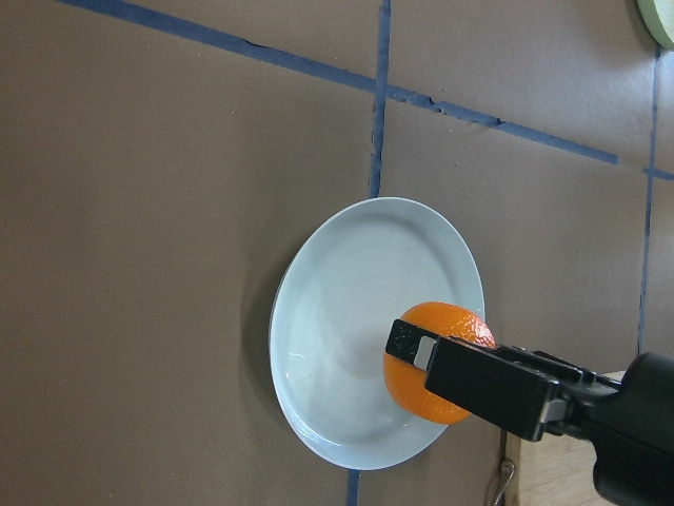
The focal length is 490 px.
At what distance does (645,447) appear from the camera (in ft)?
0.64

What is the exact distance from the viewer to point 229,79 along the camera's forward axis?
0.29m

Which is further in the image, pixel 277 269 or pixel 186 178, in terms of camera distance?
pixel 277 269

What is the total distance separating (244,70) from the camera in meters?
0.30

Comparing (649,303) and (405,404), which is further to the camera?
(649,303)

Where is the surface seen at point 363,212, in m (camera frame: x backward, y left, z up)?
(-0.329, -0.018, 0.029)

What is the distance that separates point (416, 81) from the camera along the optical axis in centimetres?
37.0

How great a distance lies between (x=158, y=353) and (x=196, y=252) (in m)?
0.06

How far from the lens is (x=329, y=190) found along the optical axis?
332 mm

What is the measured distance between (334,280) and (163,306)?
11.2 cm

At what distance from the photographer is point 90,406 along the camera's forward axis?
0.26m

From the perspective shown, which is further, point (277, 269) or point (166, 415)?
point (277, 269)

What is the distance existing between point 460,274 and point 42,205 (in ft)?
0.94

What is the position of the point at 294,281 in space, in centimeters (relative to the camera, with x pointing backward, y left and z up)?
(-30.8, 2.7, -1.6)

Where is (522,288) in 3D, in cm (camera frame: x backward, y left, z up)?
(-44.7, -16.9, -3.0)

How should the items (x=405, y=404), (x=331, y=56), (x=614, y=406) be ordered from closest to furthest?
(x=614, y=406)
(x=405, y=404)
(x=331, y=56)

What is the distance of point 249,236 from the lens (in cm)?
30.2

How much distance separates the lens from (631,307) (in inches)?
21.67

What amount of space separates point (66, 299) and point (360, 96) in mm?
225

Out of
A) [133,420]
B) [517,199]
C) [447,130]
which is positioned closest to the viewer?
[133,420]

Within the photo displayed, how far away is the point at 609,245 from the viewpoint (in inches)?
20.55

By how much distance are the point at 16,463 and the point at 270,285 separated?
0.524ft

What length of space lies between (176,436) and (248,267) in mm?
106
